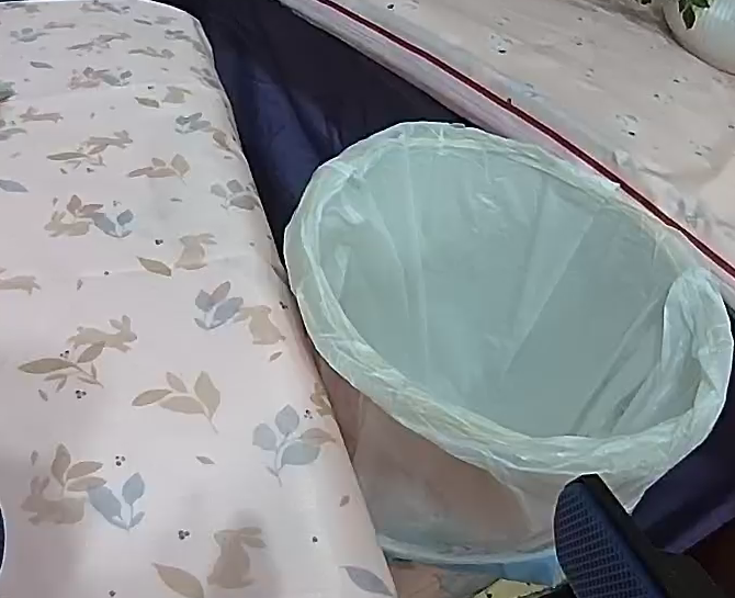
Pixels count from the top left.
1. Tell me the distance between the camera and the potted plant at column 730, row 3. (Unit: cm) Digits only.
63.6
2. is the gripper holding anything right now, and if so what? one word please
nothing
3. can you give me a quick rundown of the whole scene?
a bin with a pale, see-through liner folded over its rim stands between two pink patterned surfaces, with dark blue fabric behind it. part of a white pot with green leaves shows in the top right corner, and a dark gripper finger pokes in at the lower right.
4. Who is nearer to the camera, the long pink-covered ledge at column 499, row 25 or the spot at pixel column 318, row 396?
spot at pixel column 318, row 396
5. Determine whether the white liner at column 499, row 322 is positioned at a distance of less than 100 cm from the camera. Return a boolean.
True
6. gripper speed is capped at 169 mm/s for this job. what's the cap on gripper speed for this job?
the gripper speed is capped at 169 mm/s.
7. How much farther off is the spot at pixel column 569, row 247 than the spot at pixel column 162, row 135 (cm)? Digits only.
6.9
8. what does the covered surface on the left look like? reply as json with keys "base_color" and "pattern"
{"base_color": "pale pink", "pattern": "rabbits and leafy sprigs"}
